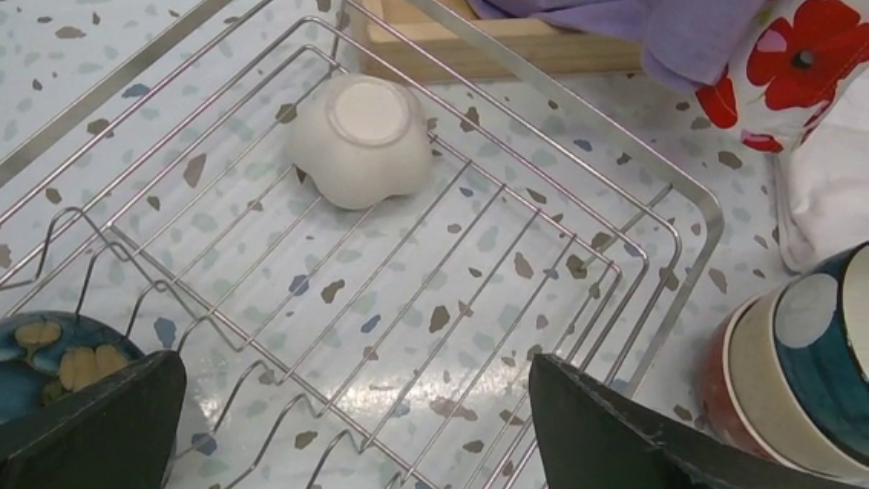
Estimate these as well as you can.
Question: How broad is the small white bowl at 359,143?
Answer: 9.0 cm

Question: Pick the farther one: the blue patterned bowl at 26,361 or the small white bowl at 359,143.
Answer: the small white bowl

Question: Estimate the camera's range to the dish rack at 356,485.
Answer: 35.6 cm

